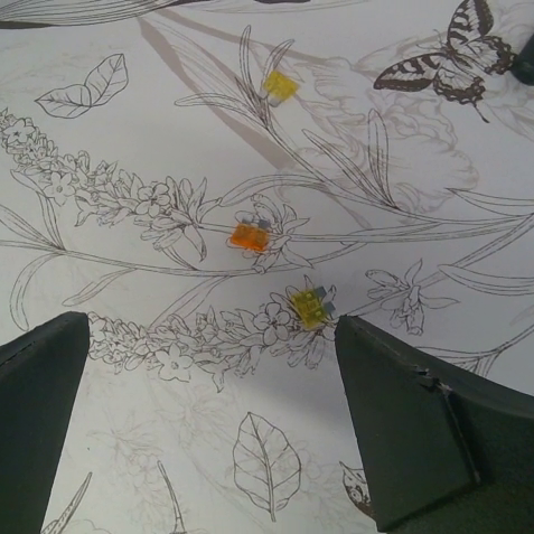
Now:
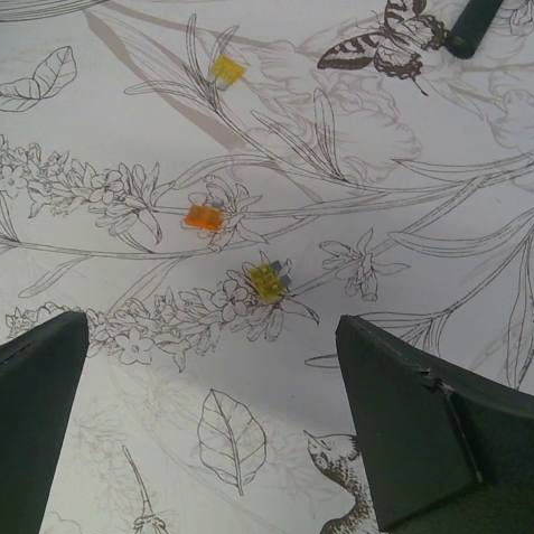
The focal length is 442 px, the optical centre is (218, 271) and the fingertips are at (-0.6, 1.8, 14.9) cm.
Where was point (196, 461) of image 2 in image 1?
[230, 483]
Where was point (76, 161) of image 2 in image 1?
[124, 172]
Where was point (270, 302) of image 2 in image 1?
[312, 329]
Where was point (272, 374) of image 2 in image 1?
[311, 402]
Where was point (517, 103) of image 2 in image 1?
out of view
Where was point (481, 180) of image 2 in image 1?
out of view
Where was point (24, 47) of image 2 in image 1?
[77, 53]
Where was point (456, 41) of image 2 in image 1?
[523, 67]
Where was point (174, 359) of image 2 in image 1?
[212, 379]
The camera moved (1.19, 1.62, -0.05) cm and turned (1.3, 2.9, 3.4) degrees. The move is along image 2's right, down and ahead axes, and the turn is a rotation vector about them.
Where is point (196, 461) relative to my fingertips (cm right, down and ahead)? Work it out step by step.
Match in image 1: (230, 483)
Lens distortion: small
With the camera's turn undone = (230, 483) rotated by (-1.3, -2.9, -3.4) degrees = (221, 495)
Parallax in y = 495 - 461 = 34 px
Pixels from centre = 495 - 271 = 224 px
Depth = (focal length · move down - pixels from centre · move ahead) / parallax = (442 · 1.62 - 224 · (-0.05)) / 34 = (716.04 - (-11.2)) / 34 = 727.24 / 34 = 21.4 cm
Right of the camera = (x - centre x) · depth / focal length = (196 - 218) · 21.4 / 442 = -1.1 cm
Down from the camera = (y - centre y) · depth / focal length = (461 - 271) · 21.4 / 442 = 9.2 cm
Offset = (right, down, depth) - fingertips = (-1.1, 9.2, 21.4) - (-0.6, 1.8, 14.9) = (-0.5, 7.4, 6.5) cm
Would closing now pinch that exact spot? no
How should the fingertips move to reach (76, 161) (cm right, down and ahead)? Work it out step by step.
Match in image 1: (124, 172)
Lens distortion: small
With the camera's turn undone = (124, 172) rotated by (-1.3, -2.9, -3.4) degrees = (95, 188)
Parallax in y = 188 - 161 = 27 px
Pixels from centre = 188 - 271 = -83 px
Depth = (focal length · move down - pixels from centre · move ahead) / parallax = (442 · 1.62 - (-83) · (-0.05)) / 27 = (716.04 - 4.15) / 27 = 711.89 / 27 = 26.4 cm
Right of the camera = (x - centre x) · depth / focal length = (76 - 218) · 26.4 / 442 = -8.5 cm
Down from the camera = (y - centre y) · depth / focal length = (161 - 271) · 26.4 / 442 = -6.6 cm
Offset = (right, down, depth) - fingertips = (-8.5, -6.6, 26.4) - (-0.6, 1.8, 14.9) = (-7.9, -8.4, 11.5) cm
Would closing now pinch that exact spot? no
